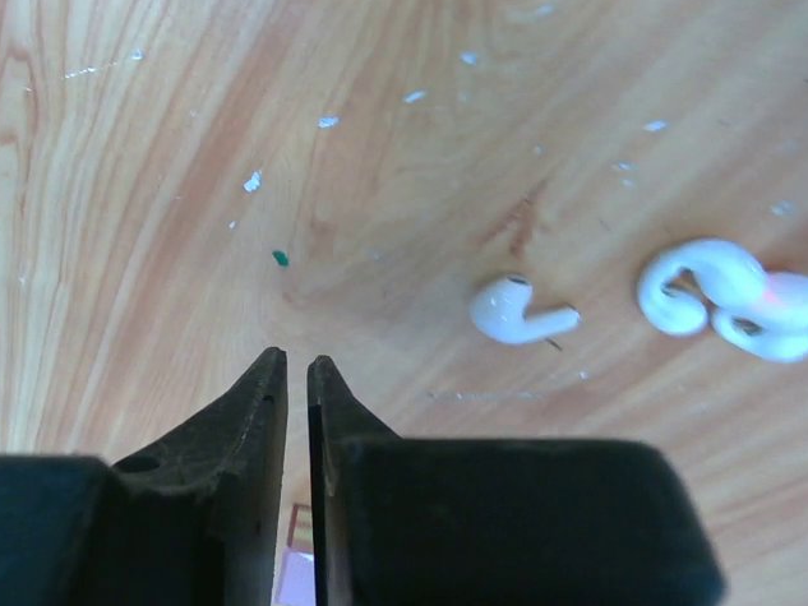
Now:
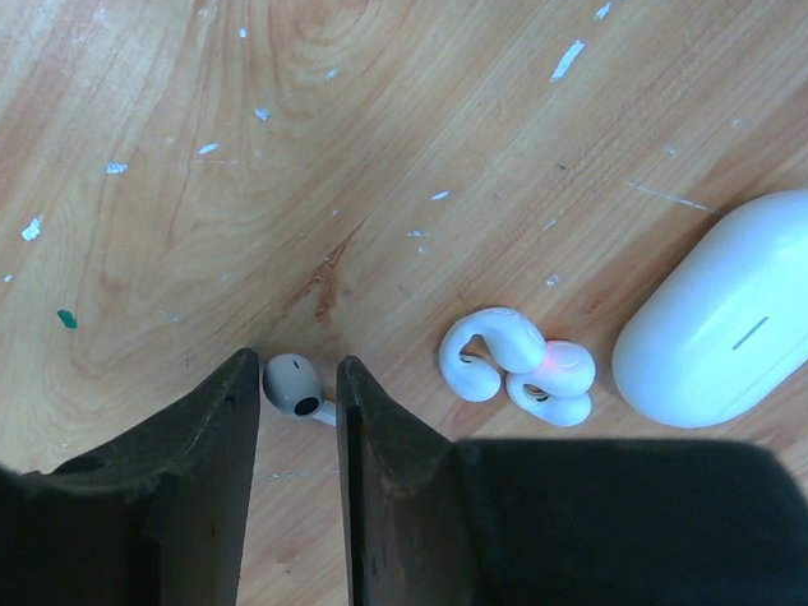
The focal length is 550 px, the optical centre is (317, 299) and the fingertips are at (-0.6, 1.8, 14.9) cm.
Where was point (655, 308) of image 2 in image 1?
out of view
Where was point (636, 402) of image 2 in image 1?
out of view
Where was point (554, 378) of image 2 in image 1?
[772, 312]
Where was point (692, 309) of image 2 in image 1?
out of view
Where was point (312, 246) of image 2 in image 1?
[511, 185]
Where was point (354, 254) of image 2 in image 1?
[554, 190]
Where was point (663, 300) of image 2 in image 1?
out of view
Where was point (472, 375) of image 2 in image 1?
[674, 308]
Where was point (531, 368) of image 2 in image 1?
[746, 302]
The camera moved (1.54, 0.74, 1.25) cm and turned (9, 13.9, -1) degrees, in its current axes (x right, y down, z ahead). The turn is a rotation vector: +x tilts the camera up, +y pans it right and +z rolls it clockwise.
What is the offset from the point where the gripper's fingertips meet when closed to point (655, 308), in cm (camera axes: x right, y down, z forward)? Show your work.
Match in image 1: out of view, so can't triangulate
Estimated depth ≈ 13.8 cm
Right of the camera = (x - centre x) * depth / focal length = (655 - 317) * 13.8 / 550 = 8.5 cm
Down from the camera = (y - centre y) * depth / focal length = (308 - 299) * 13.8 / 550 = 0.2 cm
Offset = (right, down, depth) - fingertips = (8.5, 0.2, 13.8) - (-0.6, 1.8, 14.9) = (9.1, -1.6, -1.1) cm
Is that point where the fingertips would close? no
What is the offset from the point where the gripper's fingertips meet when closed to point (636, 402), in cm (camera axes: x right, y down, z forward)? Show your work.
Match in image 1: out of view, so can't triangulate
Estimated depth ≈ 14.5 cm
Right of the camera = (x - centre x) * depth / focal length = (636 - 317) * 14.5 / 550 = 8.4 cm
Down from the camera = (y - centre y) * depth / focal length = (402 - 299) * 14.5 / 550 = 2.7 cm
Offset = (right, down, depth) - fingertips = (8.4, 2.7, 14.5) - (-0.6, 1.8, 14.9) = (9.0, 0.9, -0.4) cm
Is that point where the fingertips would close? no
